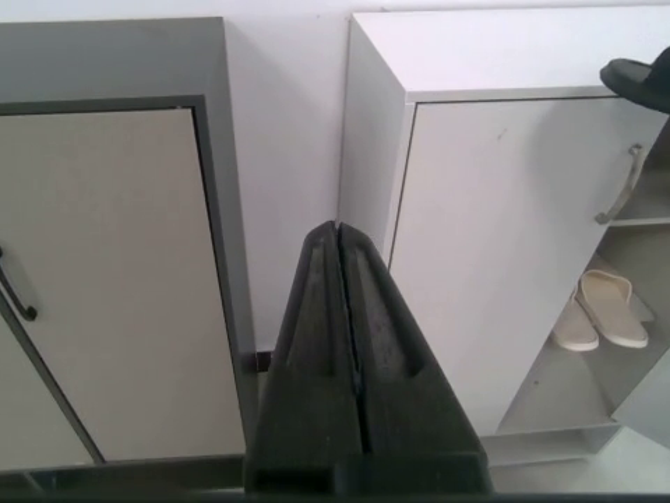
Q1. Could you figure out which of the spot at pixel <666, 352> and the spot at pixel <630, 435> is farther away? Tell me briefly.
A1. Farther: the spot at pixel <630, 435>

Q2. Figure out whether the spot at pixel <550, 376> or the spot at pixel <271, 190> is nearer the camera. Tell me briefly.
A2. The spot at pixel <271, 190> is the nearer one.

Q3. Find a slim metal handle and give the pixel. Answer 'null' if you can't see it.
A3. <633, 180>

